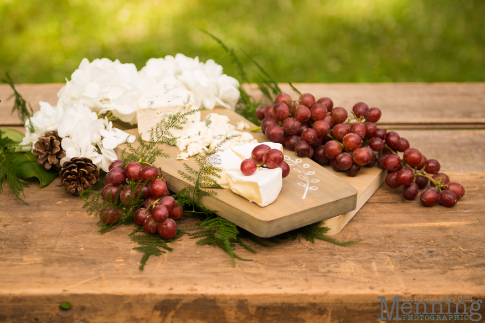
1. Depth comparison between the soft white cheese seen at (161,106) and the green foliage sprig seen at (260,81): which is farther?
the green foliage sprig
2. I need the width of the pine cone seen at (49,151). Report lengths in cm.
4.2 centimeters
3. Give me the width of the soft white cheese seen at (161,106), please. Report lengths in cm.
6.9 centimeters
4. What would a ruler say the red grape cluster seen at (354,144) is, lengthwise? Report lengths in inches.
9.9 inches
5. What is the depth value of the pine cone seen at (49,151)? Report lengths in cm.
76.2 centimeters
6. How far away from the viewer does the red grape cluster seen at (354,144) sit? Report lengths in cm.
73.6 centimeters
